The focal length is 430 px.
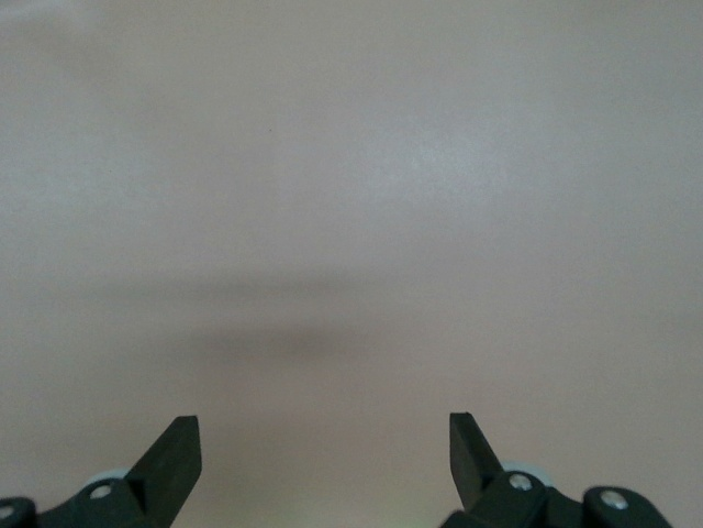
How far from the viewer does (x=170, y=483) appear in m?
0.126

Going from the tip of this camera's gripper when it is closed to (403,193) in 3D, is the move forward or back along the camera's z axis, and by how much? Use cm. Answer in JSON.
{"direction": "forward", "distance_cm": 45.1}

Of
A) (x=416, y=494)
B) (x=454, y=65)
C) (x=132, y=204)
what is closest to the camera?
(x=454, y=65)

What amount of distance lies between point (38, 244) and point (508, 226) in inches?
27.71

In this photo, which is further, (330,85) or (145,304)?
(145,304)

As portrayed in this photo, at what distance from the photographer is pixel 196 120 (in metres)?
0.612

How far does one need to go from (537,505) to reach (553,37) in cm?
65.1

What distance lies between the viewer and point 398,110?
60.0cm

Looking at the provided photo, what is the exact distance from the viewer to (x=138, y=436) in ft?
2.215

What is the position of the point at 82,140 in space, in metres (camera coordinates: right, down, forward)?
(-0.400, -0.185, 0.621)

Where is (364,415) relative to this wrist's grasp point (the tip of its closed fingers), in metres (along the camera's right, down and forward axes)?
(0.026, 0.172, 0.495)

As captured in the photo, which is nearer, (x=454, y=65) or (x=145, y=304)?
(x=454, y=65)

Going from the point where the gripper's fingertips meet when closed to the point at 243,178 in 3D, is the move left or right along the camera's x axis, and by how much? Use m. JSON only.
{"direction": "left", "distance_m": 0.151}

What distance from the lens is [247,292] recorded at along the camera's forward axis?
0.640 meters

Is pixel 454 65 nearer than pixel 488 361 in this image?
Yes

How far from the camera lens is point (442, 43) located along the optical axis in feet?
1.925

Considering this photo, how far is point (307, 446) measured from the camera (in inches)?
26.31

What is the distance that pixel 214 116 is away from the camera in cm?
61.1

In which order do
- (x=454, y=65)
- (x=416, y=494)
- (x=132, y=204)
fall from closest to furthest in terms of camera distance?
(x=454, y=65) → (x=132, y=204) → (x=416, y=494)

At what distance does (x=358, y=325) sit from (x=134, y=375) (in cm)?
36.2

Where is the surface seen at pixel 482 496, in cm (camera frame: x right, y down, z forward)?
(3.4, 6.1, 11.1)

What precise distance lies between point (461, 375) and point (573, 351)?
171 millimetres

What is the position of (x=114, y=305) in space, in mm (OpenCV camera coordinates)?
(-369, 61, 650)

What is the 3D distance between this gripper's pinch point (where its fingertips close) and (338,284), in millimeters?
472

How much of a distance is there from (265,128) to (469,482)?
1.879 feet

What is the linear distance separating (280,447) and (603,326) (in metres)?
0.527

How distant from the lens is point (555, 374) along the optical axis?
2.098ft
